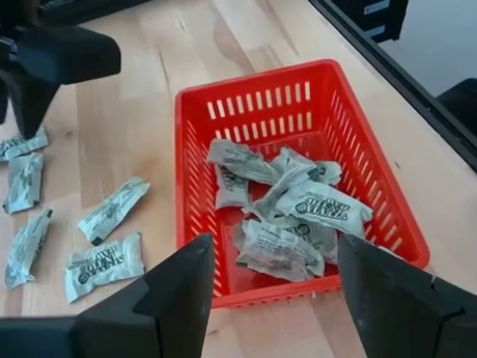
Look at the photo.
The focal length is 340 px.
- Is the red basket at column 290, row 107 positioned less than 7.9 cm from the arm's fingertips?
- Nope.
- Is the pale green packet at column 30, row 238 positioned less than 10 cm from the arm's fingertips?
- Nope.
